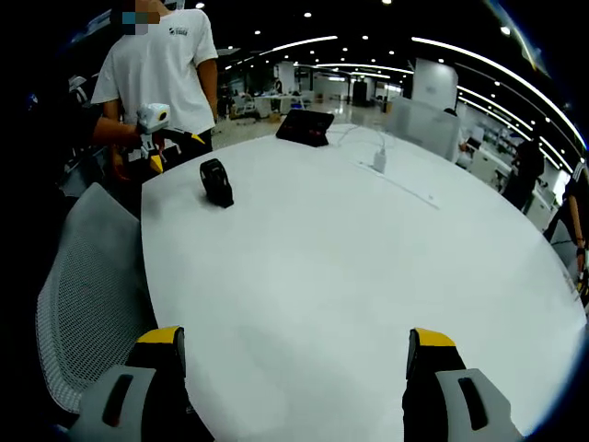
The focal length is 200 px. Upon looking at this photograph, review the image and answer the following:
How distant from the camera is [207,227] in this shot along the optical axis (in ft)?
1.087

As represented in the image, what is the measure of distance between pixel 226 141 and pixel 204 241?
3.216 metres

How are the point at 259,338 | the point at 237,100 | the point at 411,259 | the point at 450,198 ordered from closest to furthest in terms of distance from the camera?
the point at 259,338 → the point at 411,259 → the point at 450,198 → the point at 237,100

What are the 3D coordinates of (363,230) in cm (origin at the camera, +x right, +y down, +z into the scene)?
(11.2, -0.6, 31.3)

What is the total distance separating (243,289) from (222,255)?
7.4 centimetres

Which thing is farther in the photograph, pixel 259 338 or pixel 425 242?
pixel 425 242

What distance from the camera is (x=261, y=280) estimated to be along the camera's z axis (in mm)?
252

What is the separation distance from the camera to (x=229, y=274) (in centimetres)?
25.9

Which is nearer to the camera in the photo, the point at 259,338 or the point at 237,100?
the point at 259,338

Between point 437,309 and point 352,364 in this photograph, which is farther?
point 437,309

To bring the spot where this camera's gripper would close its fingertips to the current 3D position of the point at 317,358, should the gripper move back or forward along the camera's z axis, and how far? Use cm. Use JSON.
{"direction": "forward", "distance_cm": 5.2}

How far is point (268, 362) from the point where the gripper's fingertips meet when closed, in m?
0.097

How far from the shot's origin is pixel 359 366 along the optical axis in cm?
16.7

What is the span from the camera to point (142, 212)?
38.8 cm

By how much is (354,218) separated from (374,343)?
21.4 cm

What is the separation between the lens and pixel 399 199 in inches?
14.98

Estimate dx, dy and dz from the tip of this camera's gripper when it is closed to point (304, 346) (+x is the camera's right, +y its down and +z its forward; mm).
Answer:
(5, 61, 63)

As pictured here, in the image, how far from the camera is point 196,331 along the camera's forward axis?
19.7cm

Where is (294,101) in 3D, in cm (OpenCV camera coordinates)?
(-2.9, -321.6, 394.6)

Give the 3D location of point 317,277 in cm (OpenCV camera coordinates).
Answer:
(2.9, 5.7, 25.2)

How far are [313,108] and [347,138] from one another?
14.150 feet

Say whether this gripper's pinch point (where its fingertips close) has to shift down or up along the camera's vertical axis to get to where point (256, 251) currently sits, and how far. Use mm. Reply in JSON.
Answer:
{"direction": "up", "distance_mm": 36}

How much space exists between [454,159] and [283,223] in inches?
38.79

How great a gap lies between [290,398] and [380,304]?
0.509ft

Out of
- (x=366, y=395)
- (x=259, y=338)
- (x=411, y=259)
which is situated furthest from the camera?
(x=411, y=259)

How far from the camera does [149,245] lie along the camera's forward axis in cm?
30.7

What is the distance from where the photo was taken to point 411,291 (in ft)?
0.747
